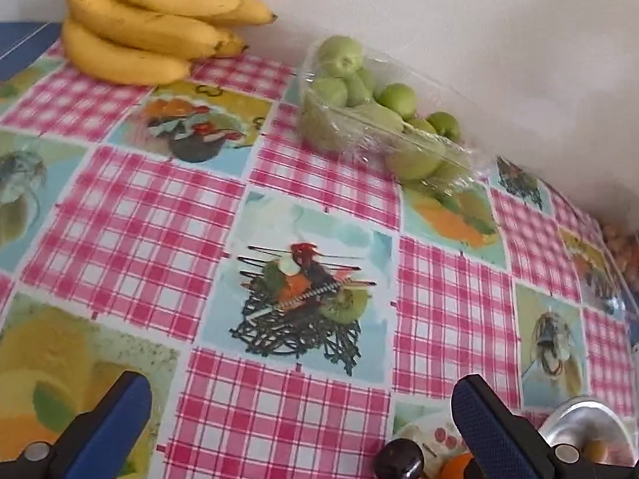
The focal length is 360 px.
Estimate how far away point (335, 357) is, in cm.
21.5
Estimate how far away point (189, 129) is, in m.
0.274
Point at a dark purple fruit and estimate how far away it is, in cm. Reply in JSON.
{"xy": [398, 461], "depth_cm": 17.2}
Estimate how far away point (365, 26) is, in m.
0.318
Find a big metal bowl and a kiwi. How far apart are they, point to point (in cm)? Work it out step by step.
Big metal bowl: pixel (582, 421), depth ≈ 22.2 cm
Kiwi: pixel (343, 309), depth ≈ 23.4 cm
Difference in the image plane ≈ 24.2 cm
Depth difference = 23.4 - 22.2 = 1.2 cm
Total distance = √(difference in the image plane² + depth difference²) = √(24.2² + 1.2²) = 24.2 cm
